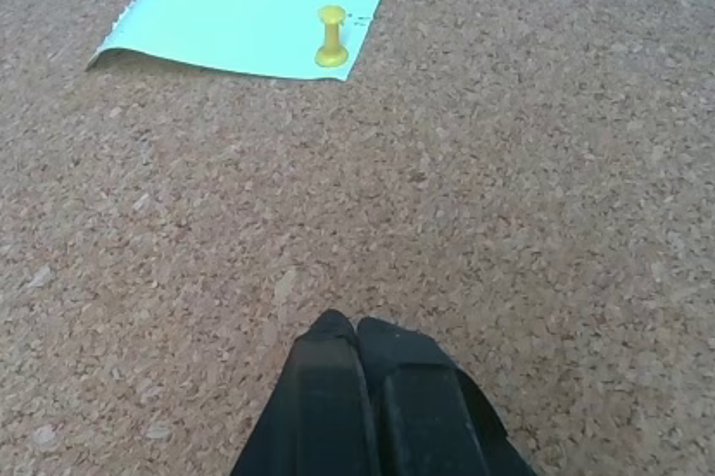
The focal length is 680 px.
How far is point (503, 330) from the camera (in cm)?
10.6
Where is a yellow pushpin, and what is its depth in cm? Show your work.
Location: (334, 54)
Opposite edges: (331, 6), (331, 66)
Span in pixels = 66 − 6 = 60 px
Real span ≈ 1.4 cm
Depth = focal length × real span ÷ span in pixels = 680 × 1.4 ÷ 60 = 15.9 cm
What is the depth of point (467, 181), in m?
0.13
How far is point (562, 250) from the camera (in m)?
0.11
